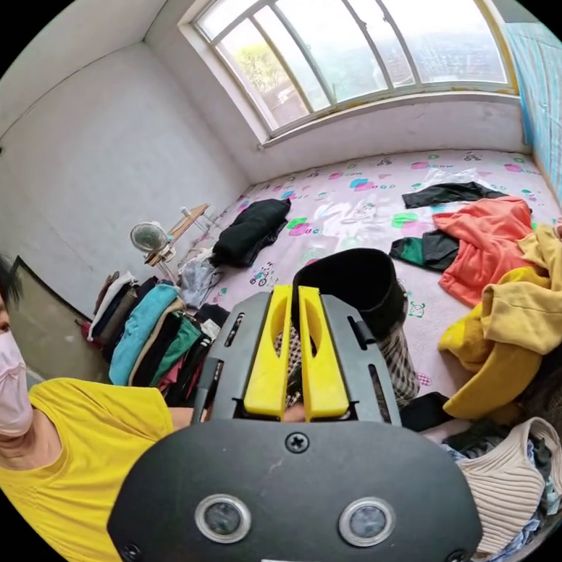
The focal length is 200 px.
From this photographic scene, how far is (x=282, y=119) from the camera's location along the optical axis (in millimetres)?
1795

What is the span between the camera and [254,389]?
62 millimetres

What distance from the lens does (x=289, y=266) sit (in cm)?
107.7

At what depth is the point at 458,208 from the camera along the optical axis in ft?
2.34

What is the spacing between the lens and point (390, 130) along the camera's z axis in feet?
4.00

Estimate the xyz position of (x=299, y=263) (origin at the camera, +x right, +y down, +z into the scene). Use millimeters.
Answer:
(95, -93, 1051)

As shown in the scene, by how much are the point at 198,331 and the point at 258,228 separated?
29.09 inches

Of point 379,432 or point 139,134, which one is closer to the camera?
point 379,432

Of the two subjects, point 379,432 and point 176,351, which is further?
point 176,351

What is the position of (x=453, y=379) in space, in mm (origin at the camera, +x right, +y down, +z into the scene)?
(489, 280, 409)

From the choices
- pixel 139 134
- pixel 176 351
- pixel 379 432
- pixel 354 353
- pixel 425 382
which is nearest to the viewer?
pixel 379 432

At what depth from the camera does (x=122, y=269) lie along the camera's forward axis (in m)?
1.61

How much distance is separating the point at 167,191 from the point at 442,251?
2279 millimetres

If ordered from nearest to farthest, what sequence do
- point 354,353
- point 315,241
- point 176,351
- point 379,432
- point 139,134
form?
point 379,432 → point 354,353 → point 176,351 → point 315,241 → point 139,134

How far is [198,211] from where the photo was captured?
151.0 cm

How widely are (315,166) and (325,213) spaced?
0.97m

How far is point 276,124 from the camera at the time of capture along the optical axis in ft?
6.10

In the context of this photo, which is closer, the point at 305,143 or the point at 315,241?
the point at 315,241

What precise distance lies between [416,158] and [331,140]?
76.6 centimetres

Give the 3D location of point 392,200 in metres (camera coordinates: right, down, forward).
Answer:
(0.640, -0.468, 1.017)

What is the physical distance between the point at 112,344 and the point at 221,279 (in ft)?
2.56

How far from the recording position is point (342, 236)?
3.378 feet

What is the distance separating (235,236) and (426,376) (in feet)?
3.98
